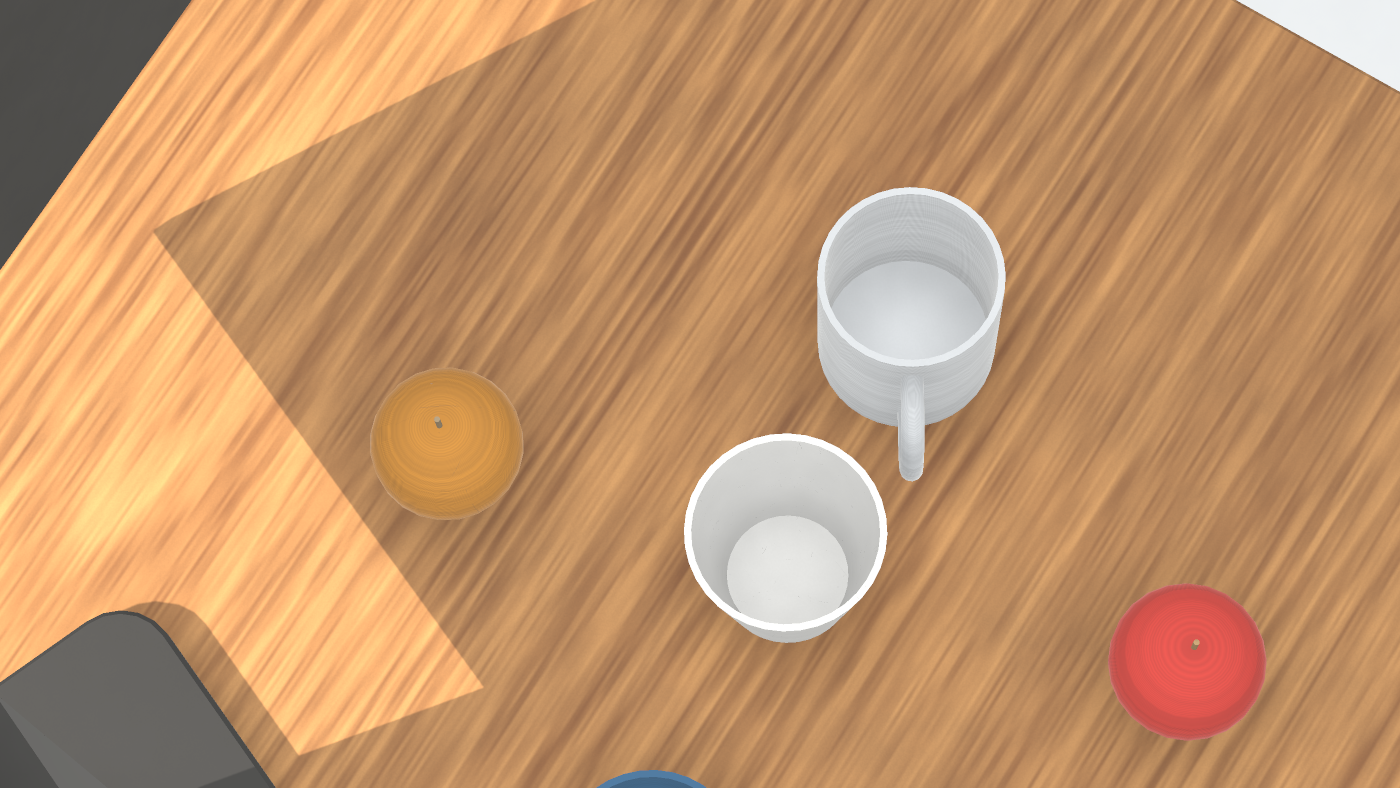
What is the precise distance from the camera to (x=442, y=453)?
1.52m

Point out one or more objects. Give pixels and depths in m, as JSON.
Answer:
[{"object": "cup", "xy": [785, 535], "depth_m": 1.559}]

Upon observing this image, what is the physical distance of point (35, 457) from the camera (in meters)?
1.58

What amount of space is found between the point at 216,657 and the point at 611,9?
13.65 inches

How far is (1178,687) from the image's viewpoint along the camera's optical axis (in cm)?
148.1

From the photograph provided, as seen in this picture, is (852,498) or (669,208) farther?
(669,208)

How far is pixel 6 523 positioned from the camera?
62.09 inches

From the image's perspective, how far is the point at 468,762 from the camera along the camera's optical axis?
1.54 meters

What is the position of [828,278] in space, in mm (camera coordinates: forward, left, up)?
(1533, -55, 50)

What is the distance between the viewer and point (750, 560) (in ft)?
5.11

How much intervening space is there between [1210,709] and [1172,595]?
51mm

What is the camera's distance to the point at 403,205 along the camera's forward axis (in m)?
1.61

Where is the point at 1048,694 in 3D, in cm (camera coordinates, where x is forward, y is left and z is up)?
(154.1, -15.1, -13.0)

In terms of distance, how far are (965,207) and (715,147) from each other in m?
0.16

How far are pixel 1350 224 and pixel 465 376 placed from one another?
1.321ft

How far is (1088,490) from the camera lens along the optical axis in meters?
1.56
